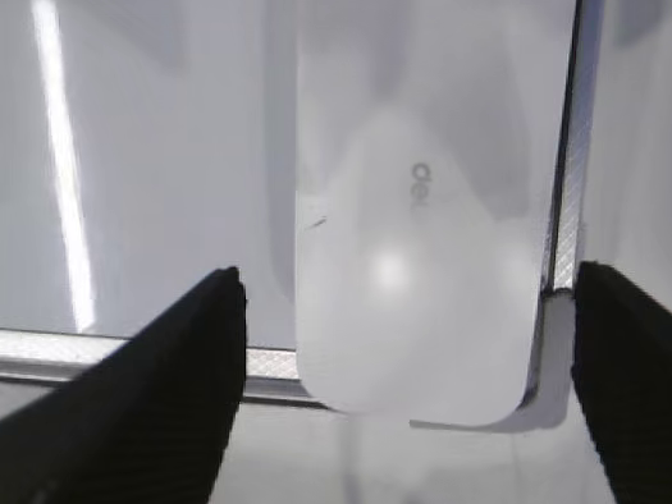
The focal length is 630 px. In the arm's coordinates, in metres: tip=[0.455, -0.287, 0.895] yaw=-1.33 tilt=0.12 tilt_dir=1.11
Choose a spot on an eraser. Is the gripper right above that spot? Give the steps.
Eraser: at (428, 159)
Where the gripper would land: (418, 215)
Error right in the picture ≈ 0.003 m
Error up in the picture ≈ 0.015 m
Picture right, in the arm's axes = (cos(yaw), sin(yaw)) = (cos(-1.33), sin(-1.33)) = (0.238, -0.971)
Picture up, in the arm's axes = (-sin(yaw), cos(yaw)) = (0.971, 0.238)
Move = error right * picture right + error up * picture up = 0.003 * (0.238, -0.971) + 0.015 * (0.971, 0.238) = (0.015, 0.001) m
New position = tip + move = (0.455, -0.287) + (0.015, 0.001) = (0.470, -0.286) m
Length of the move = sqrt(0.015^2 + 0.001^2) = 0.015 m
Lined up (within 0.02 m)? 0.015 < 0.02, so yes
